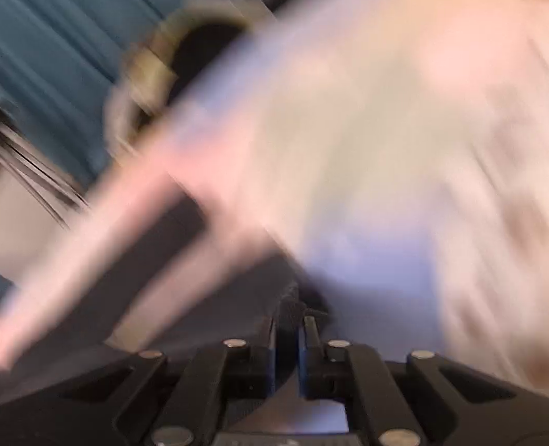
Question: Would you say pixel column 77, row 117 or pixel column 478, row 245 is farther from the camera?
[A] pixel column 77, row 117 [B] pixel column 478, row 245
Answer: [A] pixel column 77, row 117

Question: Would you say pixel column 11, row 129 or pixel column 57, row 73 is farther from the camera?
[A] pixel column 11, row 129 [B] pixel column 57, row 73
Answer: [B] pixel column 57, row 73

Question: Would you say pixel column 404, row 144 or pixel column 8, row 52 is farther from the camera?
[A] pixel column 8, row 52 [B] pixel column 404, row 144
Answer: [A] pixel column 8, row 52

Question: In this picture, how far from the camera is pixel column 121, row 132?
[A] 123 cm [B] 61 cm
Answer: [A] 123 cm

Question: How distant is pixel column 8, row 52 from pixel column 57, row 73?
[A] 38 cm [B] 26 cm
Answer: [B] 26 cm

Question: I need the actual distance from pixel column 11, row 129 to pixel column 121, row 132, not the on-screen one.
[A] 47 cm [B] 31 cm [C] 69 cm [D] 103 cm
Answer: [A] 47 cm

